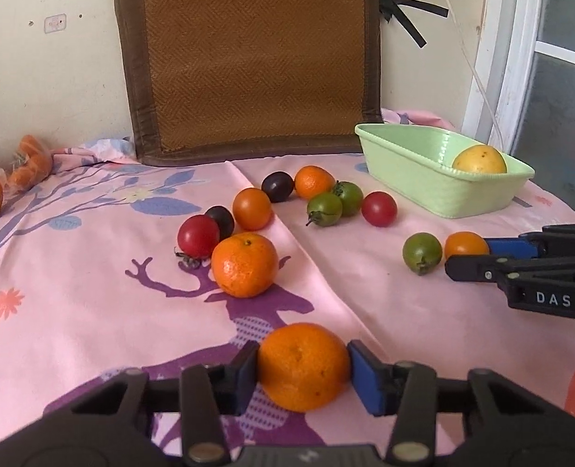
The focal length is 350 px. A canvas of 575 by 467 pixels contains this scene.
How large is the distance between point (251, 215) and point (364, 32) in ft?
1.32

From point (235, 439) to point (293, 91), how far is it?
47.5 centimetres

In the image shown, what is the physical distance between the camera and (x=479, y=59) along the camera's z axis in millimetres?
577

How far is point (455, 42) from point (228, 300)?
66.2 cm

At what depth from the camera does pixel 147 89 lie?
1.405ft

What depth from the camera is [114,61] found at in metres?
0.40

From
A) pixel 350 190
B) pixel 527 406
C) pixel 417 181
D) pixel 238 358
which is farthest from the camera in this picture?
pixel 417 181

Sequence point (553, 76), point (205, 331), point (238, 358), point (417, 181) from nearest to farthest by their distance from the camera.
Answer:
point (238, 358) → point (205, 331) → point (417, 181) → point (553, 76)

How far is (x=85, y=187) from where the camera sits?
13.68 inches

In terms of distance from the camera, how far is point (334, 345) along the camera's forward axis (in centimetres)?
13.8

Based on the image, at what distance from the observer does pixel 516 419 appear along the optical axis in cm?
5.5

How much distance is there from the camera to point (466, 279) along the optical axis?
0.681 feet

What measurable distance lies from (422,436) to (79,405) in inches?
3.27

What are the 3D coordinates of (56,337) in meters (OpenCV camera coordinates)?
(-0.135, 0.056, 0.161)

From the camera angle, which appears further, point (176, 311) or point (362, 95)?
point (362, 95)

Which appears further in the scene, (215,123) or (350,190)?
(215,123)

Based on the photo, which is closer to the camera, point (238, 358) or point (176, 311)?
point (238, 358)

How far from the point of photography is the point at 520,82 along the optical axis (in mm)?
505

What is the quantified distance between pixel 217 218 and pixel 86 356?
12.9 cm

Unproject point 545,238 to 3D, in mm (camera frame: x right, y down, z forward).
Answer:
(183, -1, 198)

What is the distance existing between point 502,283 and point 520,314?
58 mm

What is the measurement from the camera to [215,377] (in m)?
0.10

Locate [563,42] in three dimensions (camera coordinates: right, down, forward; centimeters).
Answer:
(47.7, -36.1, 39.7)
